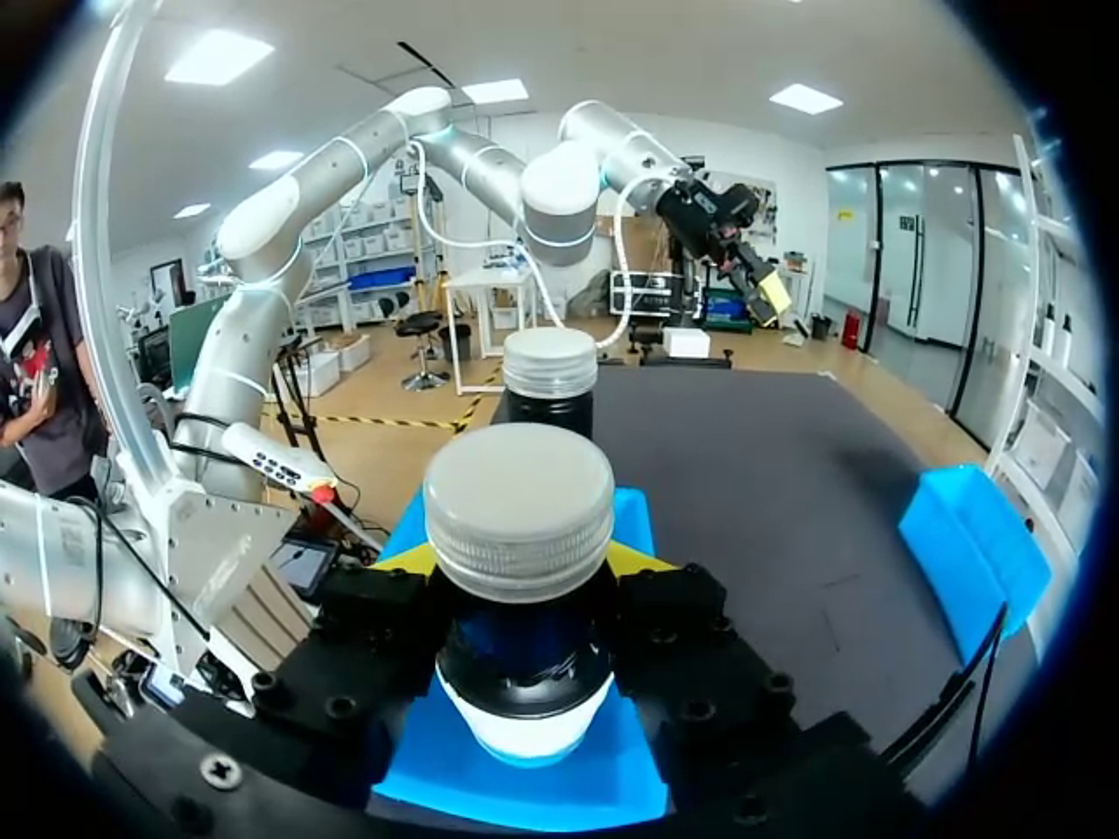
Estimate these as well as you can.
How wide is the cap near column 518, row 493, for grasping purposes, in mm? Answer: Around 39 millimetres.
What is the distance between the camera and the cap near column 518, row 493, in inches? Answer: Around 2.9 inches.
